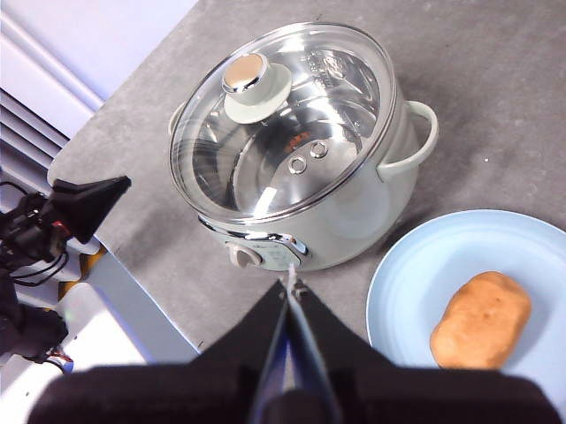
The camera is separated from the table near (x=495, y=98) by 45.5 centimetres.
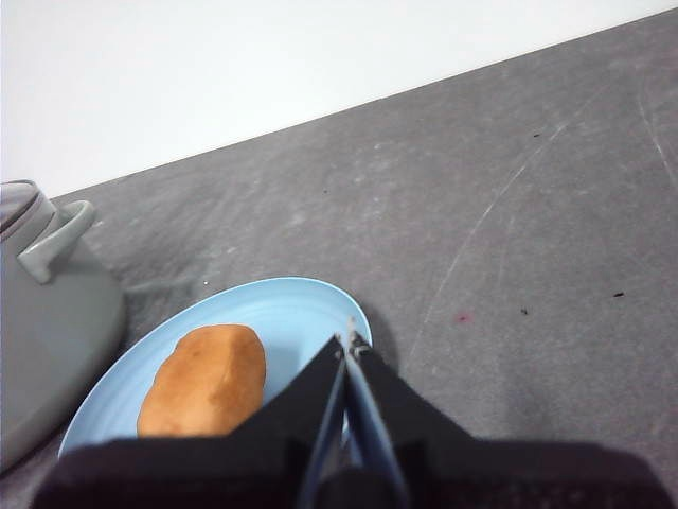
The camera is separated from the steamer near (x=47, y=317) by 31.8 centimetres.
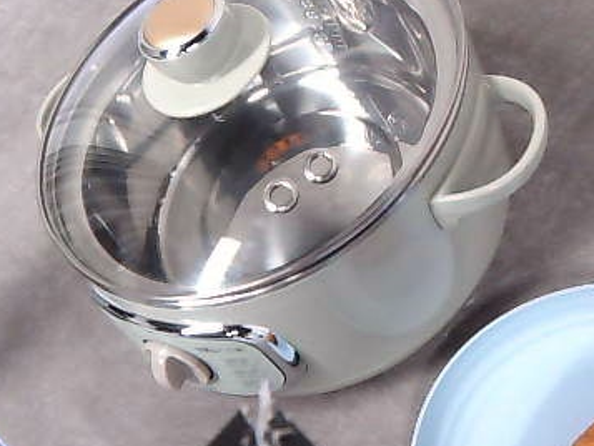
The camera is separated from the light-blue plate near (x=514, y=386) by 39.0 centimetres.
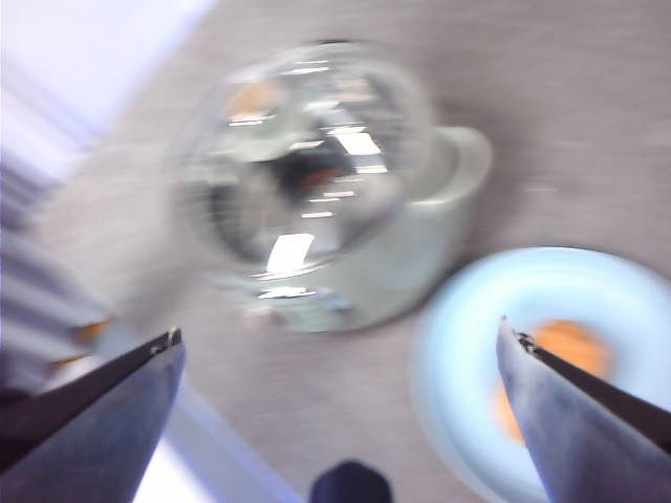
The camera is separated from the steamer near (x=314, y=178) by 50.1 centimetres.
